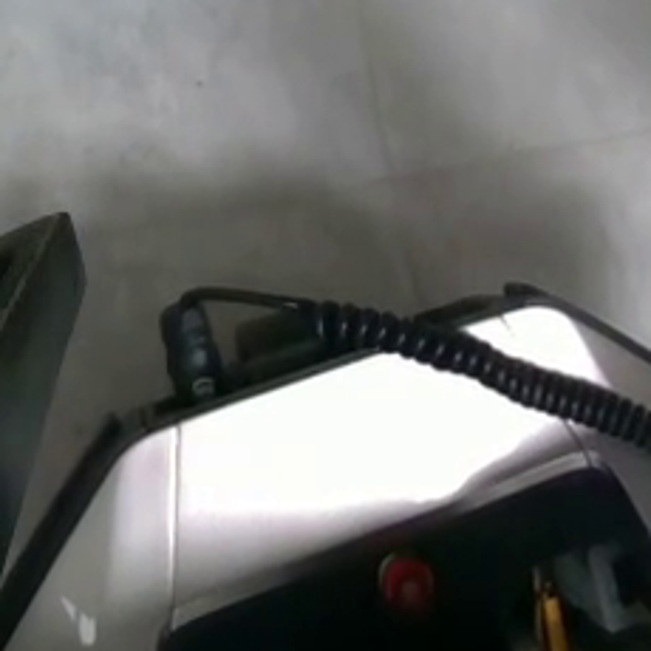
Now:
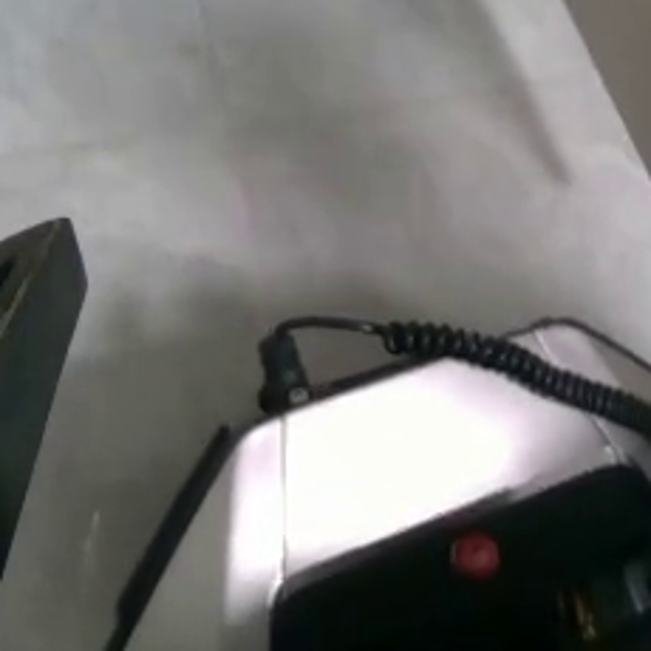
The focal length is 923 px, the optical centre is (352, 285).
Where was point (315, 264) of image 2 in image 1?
hidden
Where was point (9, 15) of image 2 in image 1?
[143, 49]
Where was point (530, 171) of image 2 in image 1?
out of view
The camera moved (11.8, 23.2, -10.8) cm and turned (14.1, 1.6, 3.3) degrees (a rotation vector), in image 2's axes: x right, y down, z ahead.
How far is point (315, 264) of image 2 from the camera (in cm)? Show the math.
Match in image 1: hidden, so can't triangulate
Estimated depth ≈ 81.5 cm
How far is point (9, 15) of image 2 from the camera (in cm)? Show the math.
Match in image 1: (143, 49)
Lens distortion: small
Corrected for the turn = (143, 49) rotated by (-14.1, -1.6, -3.3) degrees = (116, 293)
Shift in y = 293 − 15 = 278 px
Pixels from centre = 293 − 285 = 8 px
Depth = (focal length × move down − pixels from centre × move ahead) / shift = (923 × 23.2 − 8 × (-10.8)) / 278 = (21413.6 − (-86.4)) / 278 = 21500 / 278 = 77.3 cm
